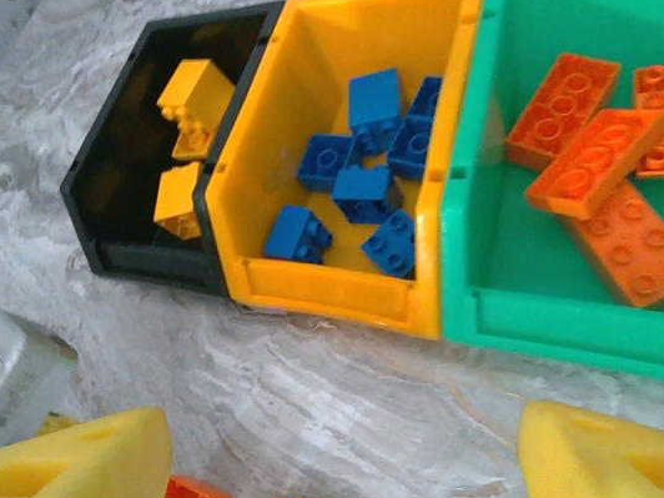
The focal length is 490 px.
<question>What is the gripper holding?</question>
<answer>The gripper isn't visibly holding anything; its yellow fingers are apart.</answer>
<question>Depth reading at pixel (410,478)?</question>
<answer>Roughly 9.1 inches.</answer>
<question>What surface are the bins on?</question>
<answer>A grey, marble-patterned surface.</answer>
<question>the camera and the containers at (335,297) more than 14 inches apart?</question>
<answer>No.</answer>
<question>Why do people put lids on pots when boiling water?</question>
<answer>A lid traps heat, so the water boils faster.</answer>
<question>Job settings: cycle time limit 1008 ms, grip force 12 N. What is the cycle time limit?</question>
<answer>1008 ms.</answer>
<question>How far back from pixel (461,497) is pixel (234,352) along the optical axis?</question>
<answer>Roughly 3.1 inches.</answer>
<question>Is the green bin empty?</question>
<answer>No, it has orange bricks in it.</answer>
